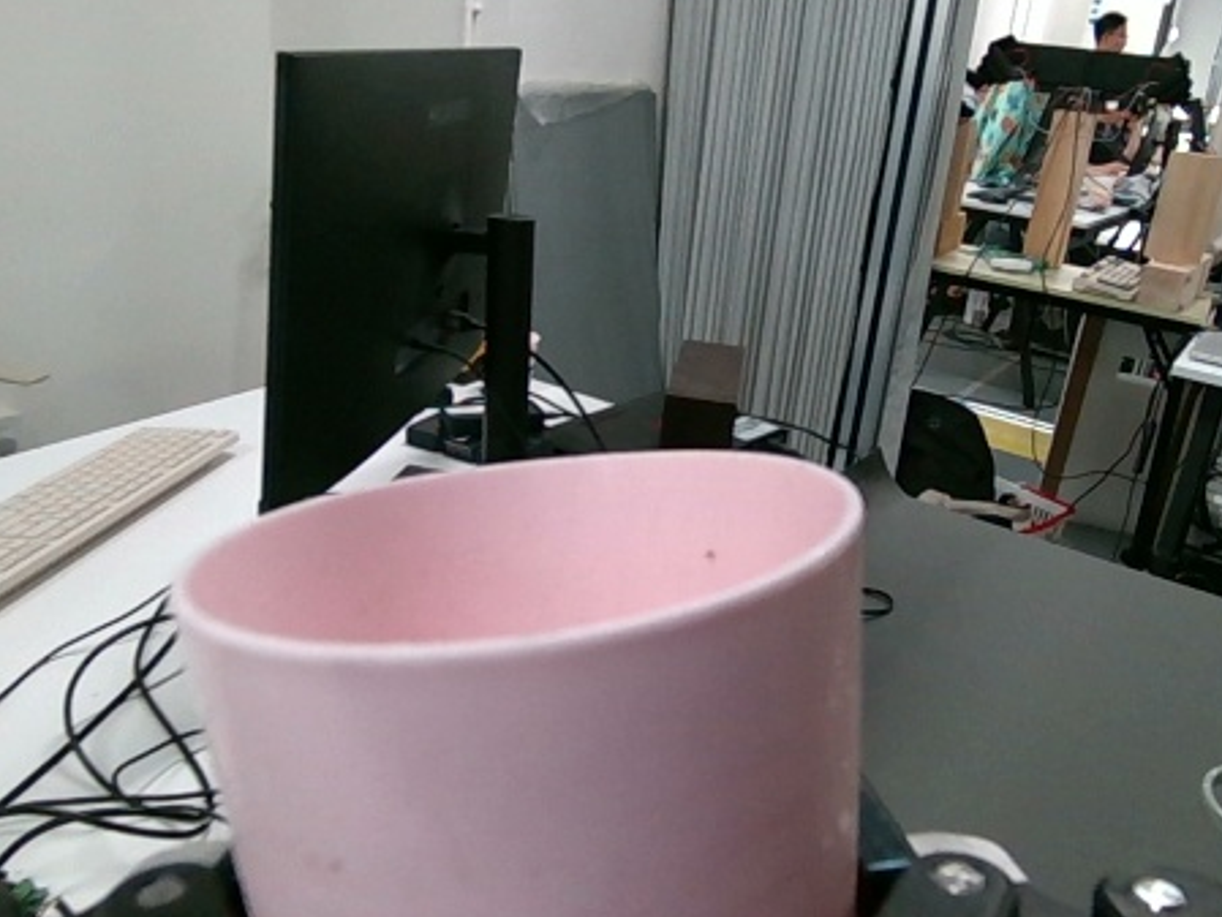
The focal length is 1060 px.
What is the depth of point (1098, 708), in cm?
88.3
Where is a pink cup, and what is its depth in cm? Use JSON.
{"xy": [542, 730], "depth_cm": 8.2}
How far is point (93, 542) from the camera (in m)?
0.975
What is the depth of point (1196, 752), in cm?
83.8
